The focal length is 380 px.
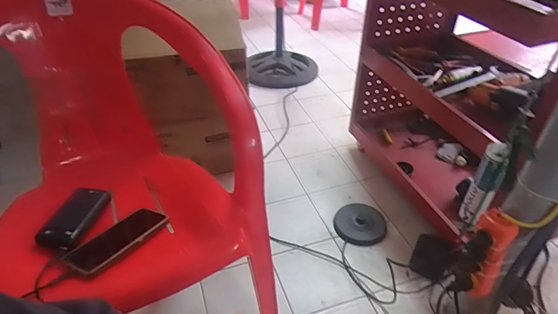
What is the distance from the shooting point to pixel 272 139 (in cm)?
168.8

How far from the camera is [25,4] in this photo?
0.753 meters

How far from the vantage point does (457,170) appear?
1.397m

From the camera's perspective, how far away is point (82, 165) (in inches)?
32.41

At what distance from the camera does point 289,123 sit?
1.828 m

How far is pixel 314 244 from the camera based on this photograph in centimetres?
117.9

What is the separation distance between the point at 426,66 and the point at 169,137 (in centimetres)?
108.2

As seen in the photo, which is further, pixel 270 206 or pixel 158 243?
pixel 270 206

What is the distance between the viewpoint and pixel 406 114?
1647mm

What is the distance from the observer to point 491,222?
72.9cm

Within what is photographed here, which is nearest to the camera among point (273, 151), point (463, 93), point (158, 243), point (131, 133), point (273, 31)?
point (158, 243)

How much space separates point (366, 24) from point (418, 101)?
46.3 cm

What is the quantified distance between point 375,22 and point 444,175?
61.4cm

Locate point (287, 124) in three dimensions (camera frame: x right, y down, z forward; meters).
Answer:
(0.039, -0.156, 1.827)

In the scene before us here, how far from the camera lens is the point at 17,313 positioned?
0.843 ft

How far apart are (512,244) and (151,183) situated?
729 millimetres

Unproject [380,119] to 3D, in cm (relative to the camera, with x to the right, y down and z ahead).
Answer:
(43.4, -16.0, 161.8)

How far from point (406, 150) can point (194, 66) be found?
3.552 ft

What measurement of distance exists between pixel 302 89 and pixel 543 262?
1.471m

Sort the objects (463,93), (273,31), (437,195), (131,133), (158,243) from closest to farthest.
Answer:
(158,243) < (131,133) < (463,93) < (437,195) < (273,31)

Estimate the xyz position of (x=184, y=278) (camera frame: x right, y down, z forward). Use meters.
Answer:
(-0.151, 0.194, 0.606)

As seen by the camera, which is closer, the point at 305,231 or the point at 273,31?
the point at 305,231
